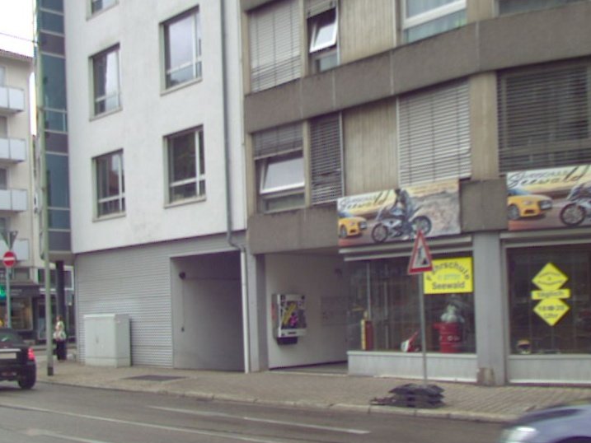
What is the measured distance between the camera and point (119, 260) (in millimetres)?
23978

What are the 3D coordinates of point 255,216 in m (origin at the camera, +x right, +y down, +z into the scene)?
(-0.96, -0.10, 19.58)

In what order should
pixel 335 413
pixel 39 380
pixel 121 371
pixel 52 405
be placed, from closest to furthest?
pixel 335 413, pixel 52 405, pixel 39 380, pixel 121 371

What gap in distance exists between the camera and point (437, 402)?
43.6 ft

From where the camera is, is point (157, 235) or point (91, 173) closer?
point (157, 235)

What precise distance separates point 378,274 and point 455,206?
3662 millimetres

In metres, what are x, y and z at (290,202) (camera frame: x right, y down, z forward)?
(-0.14, -0.40, 19.42)

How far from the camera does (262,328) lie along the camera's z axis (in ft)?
64.4

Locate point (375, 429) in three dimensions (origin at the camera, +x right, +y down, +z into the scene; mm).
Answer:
(1107, 2807, 11319)

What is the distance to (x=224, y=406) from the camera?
46.8ft

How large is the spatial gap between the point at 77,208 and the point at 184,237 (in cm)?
524

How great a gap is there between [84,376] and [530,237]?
1143cm

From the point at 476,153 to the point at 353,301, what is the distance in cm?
758

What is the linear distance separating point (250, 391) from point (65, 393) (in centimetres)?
402

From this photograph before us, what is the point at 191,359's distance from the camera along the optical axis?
22.4 m

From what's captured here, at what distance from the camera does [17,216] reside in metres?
46.9

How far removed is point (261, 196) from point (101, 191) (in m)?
7.28

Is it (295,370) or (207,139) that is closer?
(295,370)

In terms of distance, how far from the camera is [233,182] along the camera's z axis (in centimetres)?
2027

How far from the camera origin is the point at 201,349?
2274cm

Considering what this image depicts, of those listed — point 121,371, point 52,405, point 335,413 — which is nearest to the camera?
point 335,413

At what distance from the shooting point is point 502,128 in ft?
51.3

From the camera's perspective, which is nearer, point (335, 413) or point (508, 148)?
point (335, 413)
